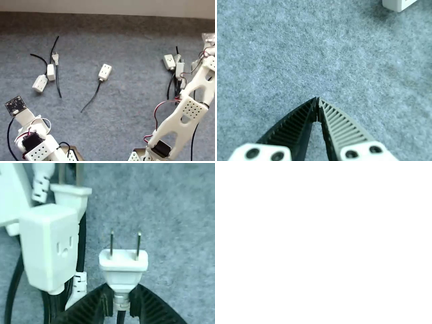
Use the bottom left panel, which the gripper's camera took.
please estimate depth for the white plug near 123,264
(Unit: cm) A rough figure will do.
11 centimeters
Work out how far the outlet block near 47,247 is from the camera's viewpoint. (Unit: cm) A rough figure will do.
12 centimeters
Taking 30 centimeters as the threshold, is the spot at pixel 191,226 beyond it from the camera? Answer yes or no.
No
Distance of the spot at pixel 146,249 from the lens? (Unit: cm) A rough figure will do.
16 centimeters
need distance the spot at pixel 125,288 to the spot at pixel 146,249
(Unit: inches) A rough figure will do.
2 inches
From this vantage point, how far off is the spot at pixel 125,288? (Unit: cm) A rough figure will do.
12 centimeters
